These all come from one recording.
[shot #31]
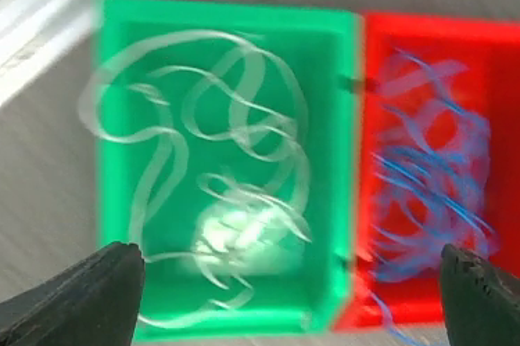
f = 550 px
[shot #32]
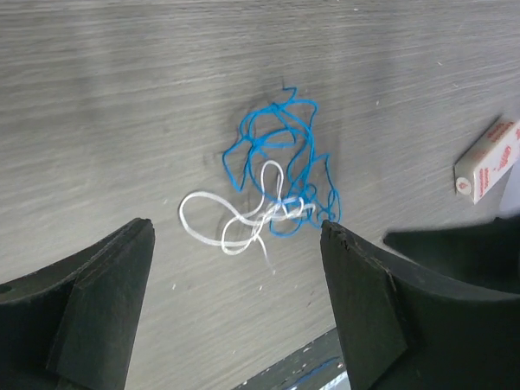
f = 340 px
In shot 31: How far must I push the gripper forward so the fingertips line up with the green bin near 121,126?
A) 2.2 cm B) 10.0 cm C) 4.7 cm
B
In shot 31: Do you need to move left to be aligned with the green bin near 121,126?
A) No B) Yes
B
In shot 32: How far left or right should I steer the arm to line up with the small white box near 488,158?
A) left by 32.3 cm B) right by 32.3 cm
B
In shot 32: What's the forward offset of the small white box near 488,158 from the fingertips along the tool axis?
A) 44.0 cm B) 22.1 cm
B
